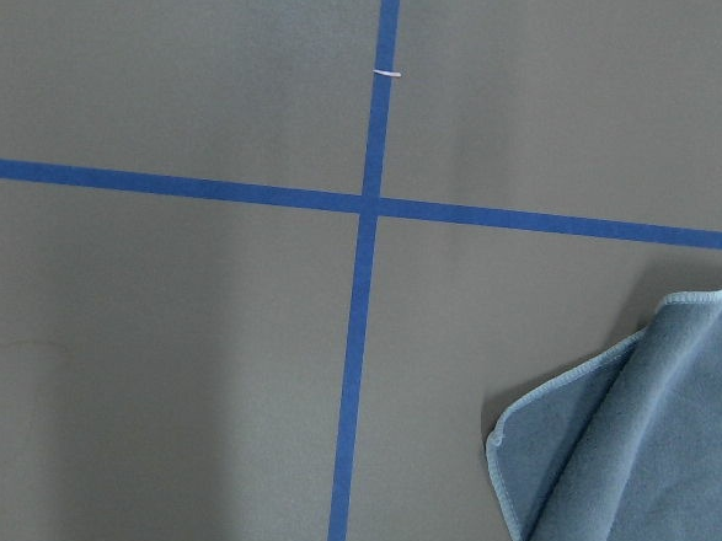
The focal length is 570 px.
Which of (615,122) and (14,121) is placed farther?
(615,122)

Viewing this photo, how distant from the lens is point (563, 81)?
0.321 meters

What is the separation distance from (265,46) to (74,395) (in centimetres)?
21.4

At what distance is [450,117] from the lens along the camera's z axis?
12.44 inches

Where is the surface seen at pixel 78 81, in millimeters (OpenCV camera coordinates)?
(-148, -99, 296)

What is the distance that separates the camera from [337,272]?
31.4 centimetres

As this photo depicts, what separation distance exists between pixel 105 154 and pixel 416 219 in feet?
0.559

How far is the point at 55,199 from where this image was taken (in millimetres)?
298

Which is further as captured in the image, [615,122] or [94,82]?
[615,122]

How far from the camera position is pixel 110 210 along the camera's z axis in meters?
0.300

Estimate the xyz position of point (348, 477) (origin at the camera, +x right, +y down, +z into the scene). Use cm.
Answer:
(-0.7, 11.7, 31.9)

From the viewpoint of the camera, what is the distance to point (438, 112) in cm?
31.5

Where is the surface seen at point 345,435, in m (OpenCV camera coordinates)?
(-0.009, 0.093, 0.318)

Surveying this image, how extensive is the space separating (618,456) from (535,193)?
150mm

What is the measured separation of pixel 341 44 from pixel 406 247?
11.6 centimetres

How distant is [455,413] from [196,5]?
26.4cm

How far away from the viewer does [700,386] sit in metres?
0.338

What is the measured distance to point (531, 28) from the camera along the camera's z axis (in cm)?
31.8

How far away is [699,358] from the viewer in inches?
13.24

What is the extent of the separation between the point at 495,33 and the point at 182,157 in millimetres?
184
